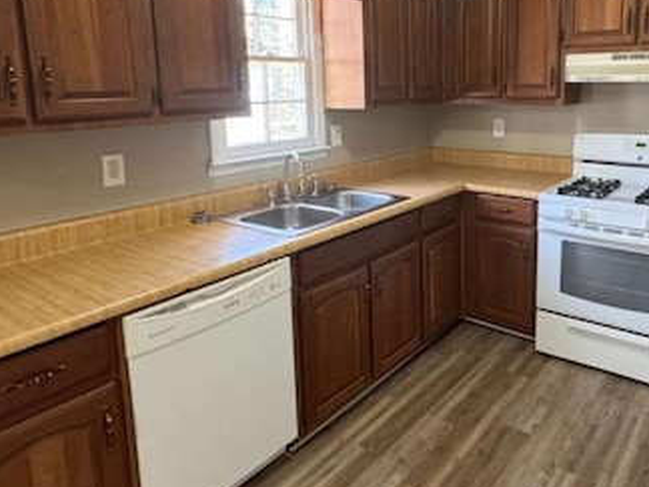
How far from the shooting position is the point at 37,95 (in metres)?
1.65

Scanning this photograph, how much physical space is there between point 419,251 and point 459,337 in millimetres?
723

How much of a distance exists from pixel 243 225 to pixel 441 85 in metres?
1.62

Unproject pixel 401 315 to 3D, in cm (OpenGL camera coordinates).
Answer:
(42, -35, -274)

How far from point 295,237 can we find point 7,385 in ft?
3.14

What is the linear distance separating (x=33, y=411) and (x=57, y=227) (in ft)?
2.41

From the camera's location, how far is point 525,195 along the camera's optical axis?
2743 mm

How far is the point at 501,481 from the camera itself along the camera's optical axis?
2.10m

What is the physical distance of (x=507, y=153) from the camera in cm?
337

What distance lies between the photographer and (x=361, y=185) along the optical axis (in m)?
3.16

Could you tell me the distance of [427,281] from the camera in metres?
2.88

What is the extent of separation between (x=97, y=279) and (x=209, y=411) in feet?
1.85

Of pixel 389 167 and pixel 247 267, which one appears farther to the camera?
pixel 389 167

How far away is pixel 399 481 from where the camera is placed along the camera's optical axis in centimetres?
217

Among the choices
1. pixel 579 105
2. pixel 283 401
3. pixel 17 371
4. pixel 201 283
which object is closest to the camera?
pixel 17 371

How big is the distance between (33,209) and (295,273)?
3.03ft

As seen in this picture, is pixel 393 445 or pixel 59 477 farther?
pixel 393 445

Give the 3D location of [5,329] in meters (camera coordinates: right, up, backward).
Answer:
(-0.76, -0.19, -1.50)

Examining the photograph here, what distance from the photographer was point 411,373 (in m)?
2.85

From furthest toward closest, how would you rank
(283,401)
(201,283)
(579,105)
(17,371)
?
(579,105) → (283,401) → (201,283) → (17,371)

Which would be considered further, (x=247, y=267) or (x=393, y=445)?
(x=393, y=445)

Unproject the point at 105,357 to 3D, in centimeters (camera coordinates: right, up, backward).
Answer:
(-58, -29, -165)

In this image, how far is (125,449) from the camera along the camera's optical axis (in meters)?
1.77
